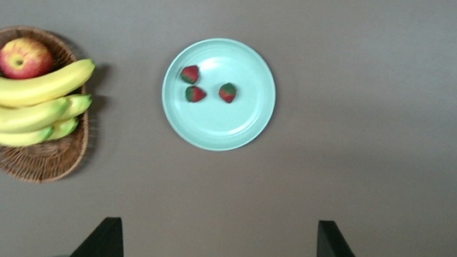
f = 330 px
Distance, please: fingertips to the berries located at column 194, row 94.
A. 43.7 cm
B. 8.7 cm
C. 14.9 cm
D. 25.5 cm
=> A.
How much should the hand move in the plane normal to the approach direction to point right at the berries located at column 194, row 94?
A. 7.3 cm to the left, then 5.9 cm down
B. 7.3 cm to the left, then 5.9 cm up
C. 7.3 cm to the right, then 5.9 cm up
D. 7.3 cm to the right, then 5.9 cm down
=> B.
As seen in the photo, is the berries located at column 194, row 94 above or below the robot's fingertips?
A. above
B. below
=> A.
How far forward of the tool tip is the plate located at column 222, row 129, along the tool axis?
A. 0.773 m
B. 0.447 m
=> B.
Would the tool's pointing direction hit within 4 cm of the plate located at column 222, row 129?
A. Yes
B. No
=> A.
